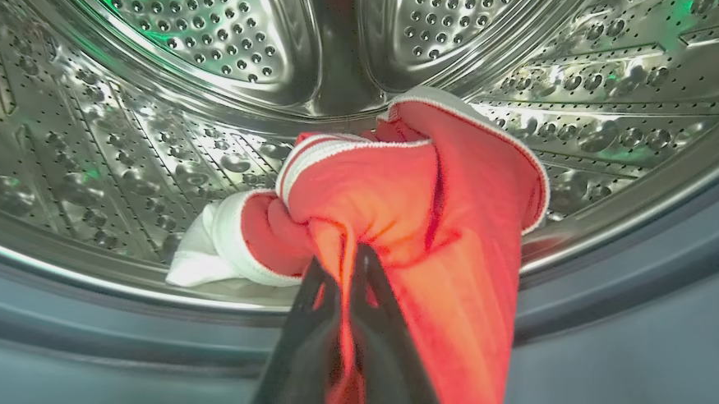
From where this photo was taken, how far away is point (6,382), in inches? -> 5.1in
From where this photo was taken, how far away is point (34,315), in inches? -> 5.9in
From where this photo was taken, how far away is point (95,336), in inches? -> 6.2in
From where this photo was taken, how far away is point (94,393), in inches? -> 5.7in
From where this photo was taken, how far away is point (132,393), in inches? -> 5.9in
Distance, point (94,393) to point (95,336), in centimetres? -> 2.3cm
